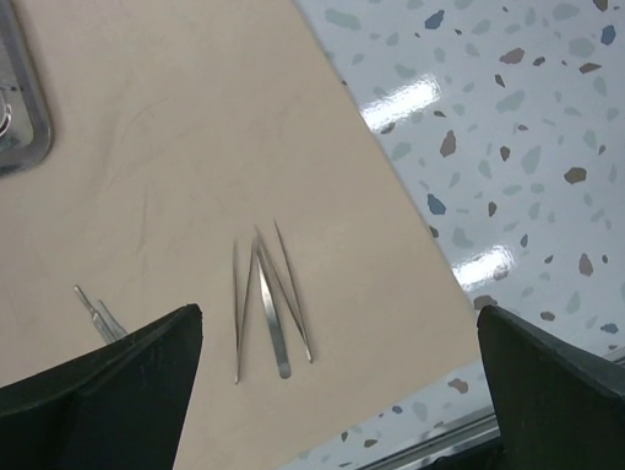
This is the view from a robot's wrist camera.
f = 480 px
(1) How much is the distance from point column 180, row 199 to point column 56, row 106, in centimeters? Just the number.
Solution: 13.4
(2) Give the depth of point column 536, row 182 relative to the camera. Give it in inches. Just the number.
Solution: 16.1
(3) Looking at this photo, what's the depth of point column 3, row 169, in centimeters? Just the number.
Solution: 44.8
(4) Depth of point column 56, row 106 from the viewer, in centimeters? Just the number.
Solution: 43.9
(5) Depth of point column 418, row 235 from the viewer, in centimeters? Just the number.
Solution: 42.0
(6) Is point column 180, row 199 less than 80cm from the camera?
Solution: Yes
